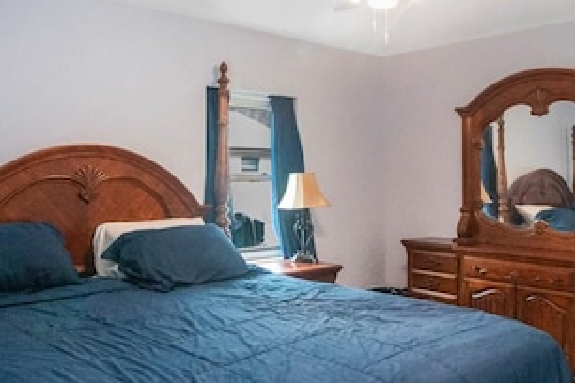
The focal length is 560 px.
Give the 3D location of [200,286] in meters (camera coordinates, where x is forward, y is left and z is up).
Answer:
(2.80, 0.45, -0.47)

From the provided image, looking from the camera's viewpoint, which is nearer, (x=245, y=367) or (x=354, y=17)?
(x=245, y=367)

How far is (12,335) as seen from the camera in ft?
5.89

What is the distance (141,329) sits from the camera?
6.41 feet

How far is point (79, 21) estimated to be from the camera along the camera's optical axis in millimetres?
3124

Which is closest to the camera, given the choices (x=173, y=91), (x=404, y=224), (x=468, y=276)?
(x=173, y=91)

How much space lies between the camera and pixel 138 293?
2.52 meters

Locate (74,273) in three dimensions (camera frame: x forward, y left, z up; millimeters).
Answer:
(2617, 1039, -396)

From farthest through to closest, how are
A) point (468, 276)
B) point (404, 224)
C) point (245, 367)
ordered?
1. point (404, 224)
2. point (468, 276)
3. point (245, 367)

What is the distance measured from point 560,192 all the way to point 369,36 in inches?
68.2

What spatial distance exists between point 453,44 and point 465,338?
334cm

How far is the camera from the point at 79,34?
312 cm

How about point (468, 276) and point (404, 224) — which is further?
point (404, 224)

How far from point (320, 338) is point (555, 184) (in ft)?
9.66

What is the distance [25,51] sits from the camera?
9.51ft

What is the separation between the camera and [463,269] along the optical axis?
4.30 meters

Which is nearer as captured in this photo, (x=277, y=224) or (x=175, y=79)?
(x=175, y=79)

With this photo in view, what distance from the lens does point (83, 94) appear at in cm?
315

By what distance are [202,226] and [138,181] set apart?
50 centimetres

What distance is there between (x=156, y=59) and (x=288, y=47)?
48.0 inches

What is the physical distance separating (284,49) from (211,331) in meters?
2.85

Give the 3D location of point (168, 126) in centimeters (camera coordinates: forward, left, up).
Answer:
(359, 79, 42)

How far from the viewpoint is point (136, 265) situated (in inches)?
108
